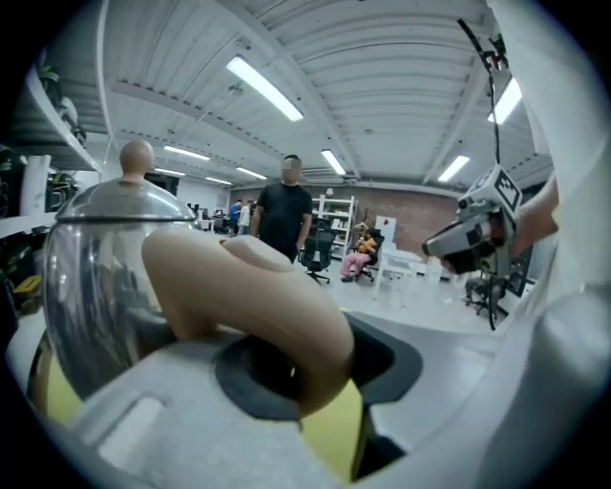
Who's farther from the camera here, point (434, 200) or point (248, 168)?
point (248, 168)

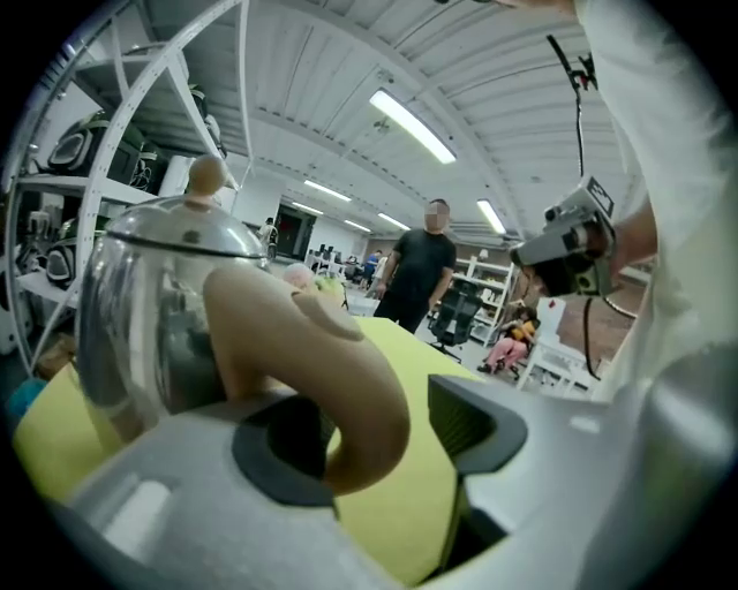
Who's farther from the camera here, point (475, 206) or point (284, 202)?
point (284, 202)

